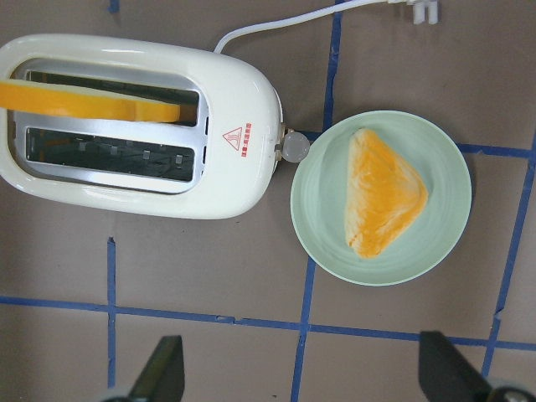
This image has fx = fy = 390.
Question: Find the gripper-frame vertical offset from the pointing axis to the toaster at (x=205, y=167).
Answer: Up by 2.7 in

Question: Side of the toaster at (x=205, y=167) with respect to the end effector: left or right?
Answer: Left

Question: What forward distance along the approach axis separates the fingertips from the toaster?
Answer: 5.6 in

